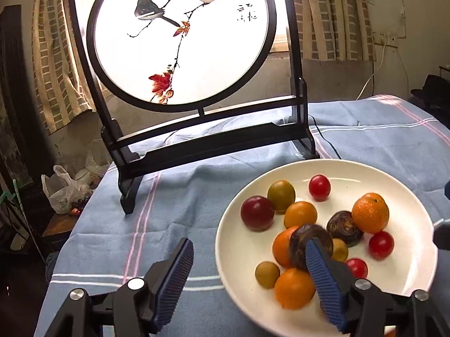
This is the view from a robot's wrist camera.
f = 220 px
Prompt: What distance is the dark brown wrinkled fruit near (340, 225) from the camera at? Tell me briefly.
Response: Looks like 217 millimetres.

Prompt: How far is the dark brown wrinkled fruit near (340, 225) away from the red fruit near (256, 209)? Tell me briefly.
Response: Looks like 97 millimetres.

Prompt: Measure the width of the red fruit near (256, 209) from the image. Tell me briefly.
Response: About 40 millimetres across.

